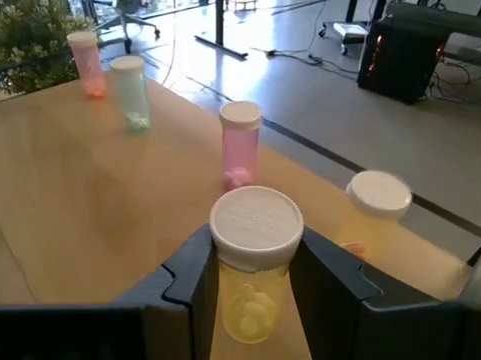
If someone slid the pink bottle seen at [241, 114] over to the yellow bottle seen at [378, 193], would it travel up or down in the frame?
(A) down
(B) up
-> A
Would a person carrying the pink bottle seen at [241, 114] over to the yellow bottle seen at [378, 193] have to move it toward the right or the left side of the photo?
(A) right
(B) left
-> A
If someone dragged the yellow bottle seen at [378, 193] to the white cap seen at [256, 215], would that drag bring the object closer to the camera or farther from it?
(A) closer
(B) farther
-> A
To land on the white cap seen at [256, 215], should the pink bottle seen at [241, 114] move up or down on screen?
(A) down
(B) up
-> A
Which way, left or right, should the white cap seen at [256, 215] be dragged across the image to reach the yellow bottle seen at [378, 193]?
(A) left
(B) right
-> B
Hey, quick question: would the white cap seen at [256, 215] be too wide for the gripper if the fingers open to 50 millimetres?
(A) No
(B) Yes
-> A
So to get the white cap seen at [256, 215] to the pink bottle seen at [241, 114], are we moving it closer to the camera or farther from the camera?
(A) farther
(B) closer
-> A
